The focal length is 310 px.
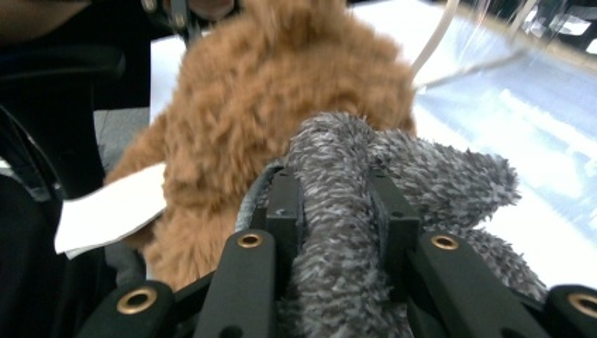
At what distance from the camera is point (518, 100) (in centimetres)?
33.1

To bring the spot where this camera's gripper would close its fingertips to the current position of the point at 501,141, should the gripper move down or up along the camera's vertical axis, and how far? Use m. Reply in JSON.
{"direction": "up", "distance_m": 0.032}

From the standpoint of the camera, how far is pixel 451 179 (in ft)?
0.360

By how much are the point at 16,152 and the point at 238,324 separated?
1420mm

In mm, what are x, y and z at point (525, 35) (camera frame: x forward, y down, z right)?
(373, -163, 279)

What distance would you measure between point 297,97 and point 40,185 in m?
1.446

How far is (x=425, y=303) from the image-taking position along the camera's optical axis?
0.065 meters

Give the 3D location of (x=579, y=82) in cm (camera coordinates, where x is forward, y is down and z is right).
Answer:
(35.0, -10.0, 32.3)

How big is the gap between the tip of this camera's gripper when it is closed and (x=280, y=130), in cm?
4.2

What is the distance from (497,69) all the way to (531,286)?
1.241 feet

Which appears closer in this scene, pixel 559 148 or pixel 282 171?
pixel 282 171

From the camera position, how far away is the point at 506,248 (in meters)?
0.100

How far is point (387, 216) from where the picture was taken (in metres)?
0.074

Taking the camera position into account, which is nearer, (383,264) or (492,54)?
(383,264)

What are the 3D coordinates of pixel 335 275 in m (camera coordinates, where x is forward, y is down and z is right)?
(0.068, 0.024, 0.008)

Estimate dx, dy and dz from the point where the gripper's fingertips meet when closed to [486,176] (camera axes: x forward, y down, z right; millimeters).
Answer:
(4, -4, 63)

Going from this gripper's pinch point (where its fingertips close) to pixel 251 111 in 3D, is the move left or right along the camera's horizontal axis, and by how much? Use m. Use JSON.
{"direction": "left", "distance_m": 0.031}

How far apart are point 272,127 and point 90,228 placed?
0.120 metres

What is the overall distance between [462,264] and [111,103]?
144.8 cm

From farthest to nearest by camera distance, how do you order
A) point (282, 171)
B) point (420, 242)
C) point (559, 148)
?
point (559, 148) > point (282, 171) > point (420, 242)

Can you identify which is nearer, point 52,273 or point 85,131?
point 52,273

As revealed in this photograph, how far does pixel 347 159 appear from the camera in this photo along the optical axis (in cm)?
9.9

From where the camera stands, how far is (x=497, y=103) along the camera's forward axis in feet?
1.078

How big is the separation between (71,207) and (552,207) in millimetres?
329

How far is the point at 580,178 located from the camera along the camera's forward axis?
24.6 centimetres

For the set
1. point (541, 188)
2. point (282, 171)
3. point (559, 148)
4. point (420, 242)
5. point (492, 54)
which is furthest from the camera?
point (492, 54)

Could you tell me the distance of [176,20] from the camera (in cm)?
21.1
